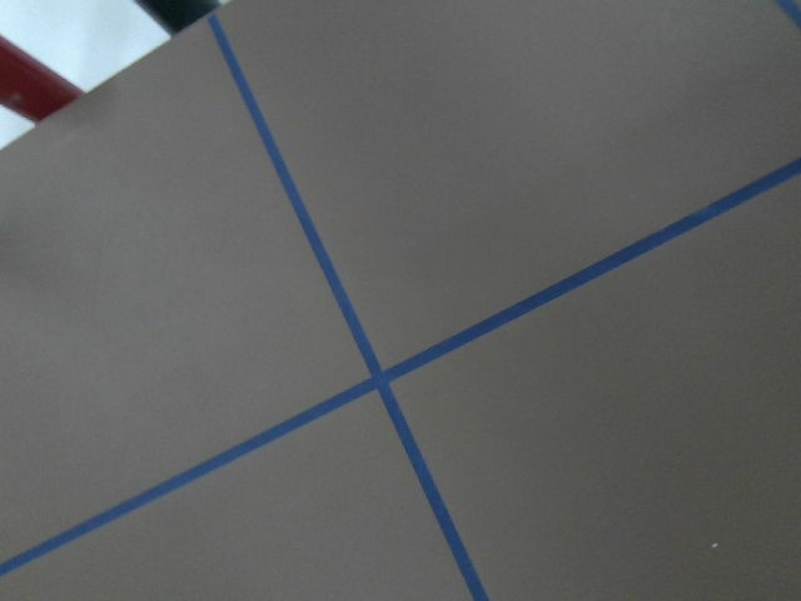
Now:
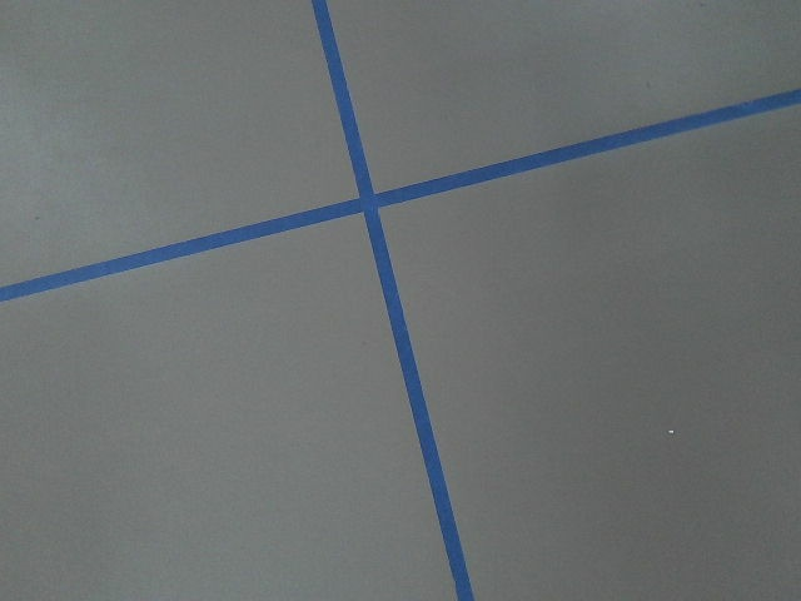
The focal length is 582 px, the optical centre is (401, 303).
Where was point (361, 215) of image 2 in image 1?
[376, 393]
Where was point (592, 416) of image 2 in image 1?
[629, 542]
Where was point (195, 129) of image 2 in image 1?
[232, 349]
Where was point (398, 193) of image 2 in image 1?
[404, 366]
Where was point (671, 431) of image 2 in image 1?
[715, 544]
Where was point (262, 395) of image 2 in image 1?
[325, 572]
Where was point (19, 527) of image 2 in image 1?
out of view
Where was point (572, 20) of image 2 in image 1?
[521, 177]
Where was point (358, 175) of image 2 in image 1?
[368, 358]
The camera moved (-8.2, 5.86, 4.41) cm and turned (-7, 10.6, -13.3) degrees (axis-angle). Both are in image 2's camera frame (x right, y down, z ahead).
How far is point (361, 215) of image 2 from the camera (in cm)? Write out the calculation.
Match in image 1: (376, 393)
Lens distortion: small
With the camera's turn undone = (376, 393) rotated by (7, -10.6, 13.3) degrees = (255, 302)
Parallax in x = 255 - 361 = -106 px
Pixels from centre = 255 - 401 = -146 px
Depth = (focal length * move right - pixels from centre * move ahead) / parallax = (582 * (-8.2) - (-146) * 4.41) / (-106) = (-4772.4 - (-643.86)) / (-106) = -4128.54 / (-106) = 38.9 cm
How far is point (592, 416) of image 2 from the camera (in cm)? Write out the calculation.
Match in image 1: (629, 542)
Lens distortion: small
With the camera's turn undone = (629, 542) rotated by (7, -10.6, 13.3) degrees = (459, 484)
Parallax in x = 459 - 592 = -133 px
Pixels from centre = 459 - 401 = 58 px
Depth = (focal length * move right - pixels from centre * move ahead) / parallax = (582 * (-8.2) - 58 * 4.41) / (-133) = (-4772.4 - 255.78) / (-133) = -5028.18 / (-133) = 37.8 cm
